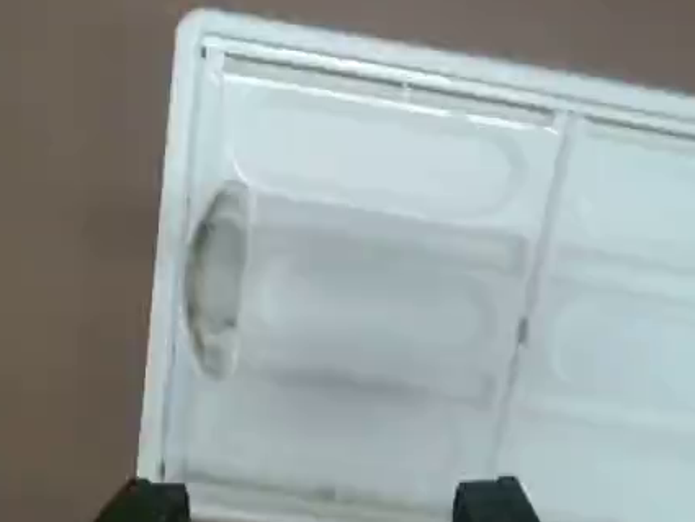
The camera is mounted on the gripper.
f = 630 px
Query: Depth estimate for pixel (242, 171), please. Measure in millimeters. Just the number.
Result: 359
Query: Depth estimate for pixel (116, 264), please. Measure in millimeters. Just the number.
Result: 397
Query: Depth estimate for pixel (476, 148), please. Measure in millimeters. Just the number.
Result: 350
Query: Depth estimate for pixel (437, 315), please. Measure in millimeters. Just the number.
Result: 369
